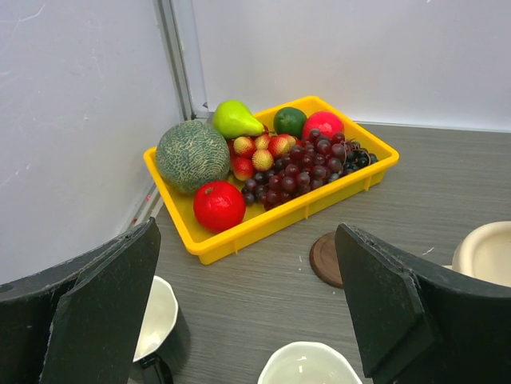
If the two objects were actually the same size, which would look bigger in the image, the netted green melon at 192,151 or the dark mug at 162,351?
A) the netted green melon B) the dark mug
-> B) the dark mug
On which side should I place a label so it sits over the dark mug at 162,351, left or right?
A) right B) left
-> B) left
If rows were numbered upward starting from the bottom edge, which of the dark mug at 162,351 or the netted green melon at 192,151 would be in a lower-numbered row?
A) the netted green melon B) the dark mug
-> B) the dark mug
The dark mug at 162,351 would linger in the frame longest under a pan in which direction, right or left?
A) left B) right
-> A) left
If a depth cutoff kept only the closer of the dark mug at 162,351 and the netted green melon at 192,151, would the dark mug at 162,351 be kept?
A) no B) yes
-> B) yes
